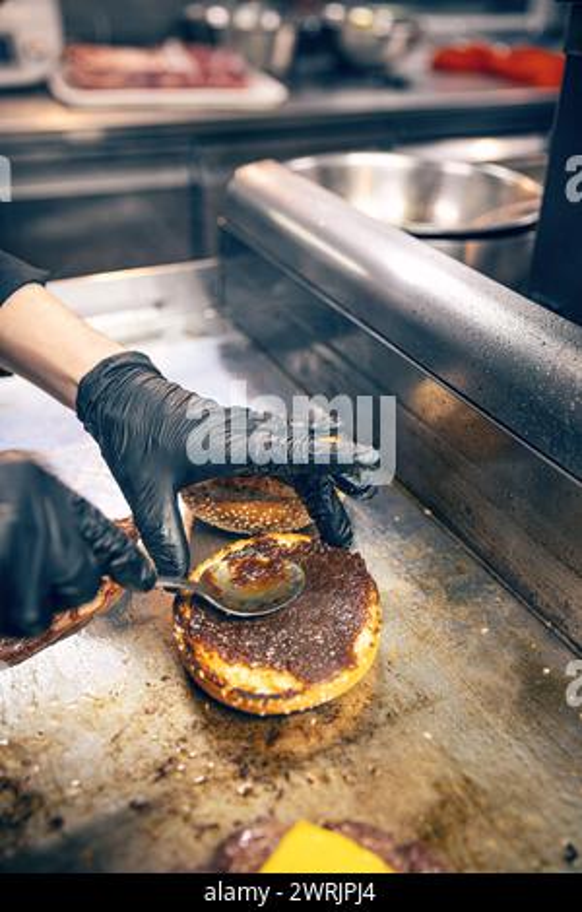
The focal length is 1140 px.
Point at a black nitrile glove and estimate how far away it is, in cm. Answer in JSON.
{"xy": [226, 445], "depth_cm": 69.3}
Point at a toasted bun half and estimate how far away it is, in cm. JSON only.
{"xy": [288, 635], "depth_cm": 65.6}
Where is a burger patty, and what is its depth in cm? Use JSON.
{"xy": [359, 833], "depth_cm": 57.0}
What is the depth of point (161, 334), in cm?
95.7
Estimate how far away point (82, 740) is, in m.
0.609
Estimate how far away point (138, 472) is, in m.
0.705
